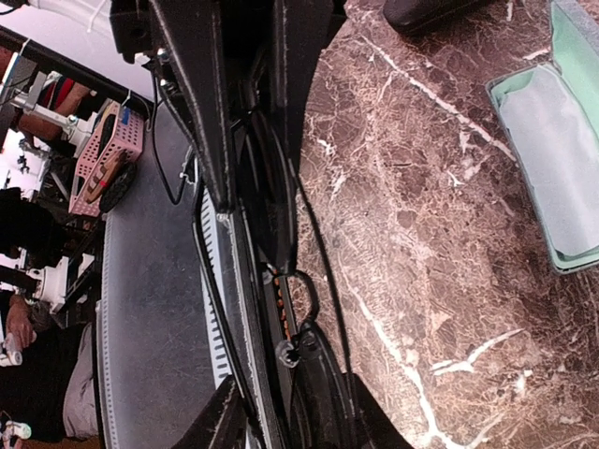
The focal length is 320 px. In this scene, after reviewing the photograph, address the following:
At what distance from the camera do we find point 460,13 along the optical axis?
25.0cm

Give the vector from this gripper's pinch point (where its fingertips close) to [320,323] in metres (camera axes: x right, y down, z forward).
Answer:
(0.026, 0.034, 0.180)

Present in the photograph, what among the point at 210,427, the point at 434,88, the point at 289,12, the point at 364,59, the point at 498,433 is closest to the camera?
the point at 210,427

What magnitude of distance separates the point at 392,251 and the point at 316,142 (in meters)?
0.148

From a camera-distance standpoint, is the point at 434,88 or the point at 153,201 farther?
the point at 153,201

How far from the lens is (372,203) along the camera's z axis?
0.900 feet

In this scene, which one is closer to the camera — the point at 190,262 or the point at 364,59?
the point at 364,59

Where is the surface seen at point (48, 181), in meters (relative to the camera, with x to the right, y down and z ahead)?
(-2.552, -0.465, 2.697)

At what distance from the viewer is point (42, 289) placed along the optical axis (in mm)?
726

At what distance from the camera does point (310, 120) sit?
13.83 inches

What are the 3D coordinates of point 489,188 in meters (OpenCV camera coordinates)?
(0.150, -0.028, 0.211)

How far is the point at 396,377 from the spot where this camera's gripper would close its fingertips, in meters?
0.160

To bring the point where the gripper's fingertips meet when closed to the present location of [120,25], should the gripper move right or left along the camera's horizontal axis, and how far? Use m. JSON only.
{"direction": "left", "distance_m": 0.068}

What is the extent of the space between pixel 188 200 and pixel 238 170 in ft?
1.246

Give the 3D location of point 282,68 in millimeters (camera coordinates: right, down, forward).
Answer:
(-3, -52, 98)

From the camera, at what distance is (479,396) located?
17.4 centimetres

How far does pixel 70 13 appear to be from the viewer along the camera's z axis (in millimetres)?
273

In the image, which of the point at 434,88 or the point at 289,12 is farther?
the point at 434,88

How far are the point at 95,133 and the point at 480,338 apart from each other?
939 millimetres

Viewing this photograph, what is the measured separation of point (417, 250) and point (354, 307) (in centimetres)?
7.0

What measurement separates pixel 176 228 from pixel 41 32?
20.95 inches

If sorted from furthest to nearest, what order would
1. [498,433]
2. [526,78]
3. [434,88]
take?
[434,88], [526,78], [498,433]

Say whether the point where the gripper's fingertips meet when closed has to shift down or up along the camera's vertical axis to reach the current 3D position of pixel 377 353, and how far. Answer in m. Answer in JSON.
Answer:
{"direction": "down", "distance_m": 0.049}

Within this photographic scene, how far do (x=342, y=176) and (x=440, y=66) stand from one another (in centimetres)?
14.8

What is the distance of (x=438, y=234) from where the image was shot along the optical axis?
229 mm

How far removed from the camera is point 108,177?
59.3 cm

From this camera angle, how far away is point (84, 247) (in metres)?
0.722
